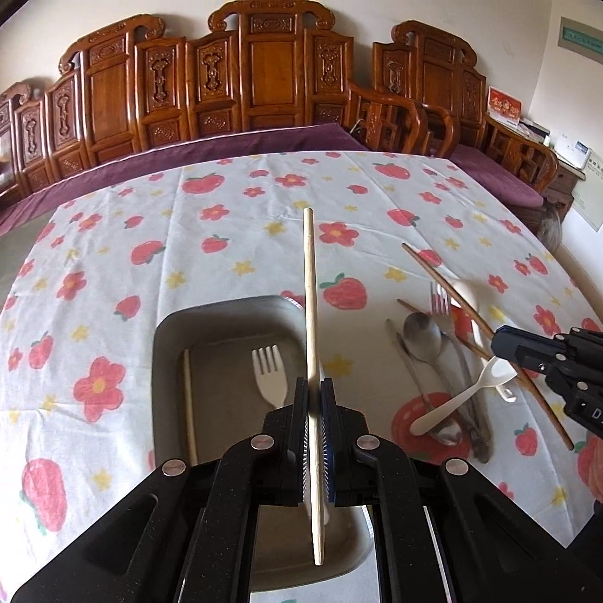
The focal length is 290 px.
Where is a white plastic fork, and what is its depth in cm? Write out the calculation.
Position in the image: (272, 376)
Edge pixels: (255, 380), (285, 374)
Span in the image = √((285 - 255)² + (380 - 374)²) = 31 px
Real span ≈ 2.6 cm
Distance = focal length · real span / span in the image = 290 · 2.6 / 31 = 24.3 cm
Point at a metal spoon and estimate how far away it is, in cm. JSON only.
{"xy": [420, 334], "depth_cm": 27.0}
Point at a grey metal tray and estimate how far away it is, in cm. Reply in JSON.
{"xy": [166, 334], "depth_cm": 21.0}
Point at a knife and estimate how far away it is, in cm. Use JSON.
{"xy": [411, 360], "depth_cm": 26.5}
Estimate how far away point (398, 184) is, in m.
0.495
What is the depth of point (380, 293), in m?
0.315
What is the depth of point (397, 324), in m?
0.290
